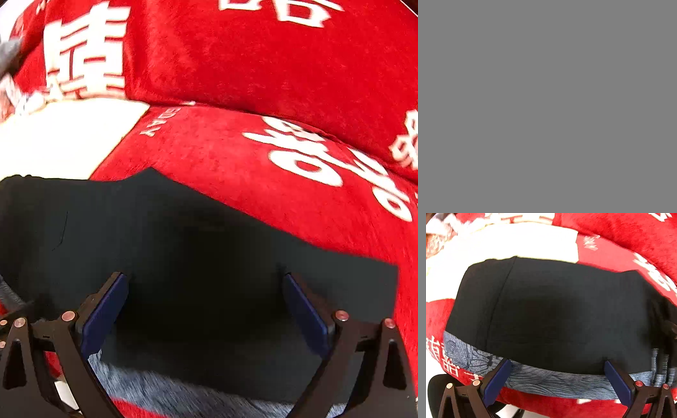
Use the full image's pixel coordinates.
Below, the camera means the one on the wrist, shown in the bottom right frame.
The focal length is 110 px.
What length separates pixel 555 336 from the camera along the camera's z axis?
0.111 m

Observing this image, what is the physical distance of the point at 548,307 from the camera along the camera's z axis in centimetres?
12.2

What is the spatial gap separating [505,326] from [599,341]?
0.103 metres

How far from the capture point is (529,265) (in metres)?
0.149

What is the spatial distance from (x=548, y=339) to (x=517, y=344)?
33mm

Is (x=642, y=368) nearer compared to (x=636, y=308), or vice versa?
(x=642, y=368)

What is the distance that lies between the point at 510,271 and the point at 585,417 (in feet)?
0.767

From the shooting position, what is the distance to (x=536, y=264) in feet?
0.489

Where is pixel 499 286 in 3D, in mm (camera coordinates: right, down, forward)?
(-70, -40, 134)

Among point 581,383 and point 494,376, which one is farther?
point 581,383

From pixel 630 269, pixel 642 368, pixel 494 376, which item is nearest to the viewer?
pixel 494 376

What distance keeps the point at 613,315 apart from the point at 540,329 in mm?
87

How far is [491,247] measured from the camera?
22.6 cm

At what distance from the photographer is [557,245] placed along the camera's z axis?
237 mm

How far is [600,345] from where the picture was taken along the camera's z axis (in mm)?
106

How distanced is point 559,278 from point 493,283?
91mm

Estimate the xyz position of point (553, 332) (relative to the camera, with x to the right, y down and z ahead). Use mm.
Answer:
(1, 17, 112)

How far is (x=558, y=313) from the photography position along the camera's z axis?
0.120 metres

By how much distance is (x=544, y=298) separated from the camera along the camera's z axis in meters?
0.127

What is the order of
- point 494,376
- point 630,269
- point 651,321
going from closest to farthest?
point 494,376, point 651,321, point 630,269

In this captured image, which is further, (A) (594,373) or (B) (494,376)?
(A) (594,373)

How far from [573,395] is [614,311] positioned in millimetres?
109

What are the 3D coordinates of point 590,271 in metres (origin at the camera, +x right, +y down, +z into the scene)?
(0.056, -0.065, 0.147)
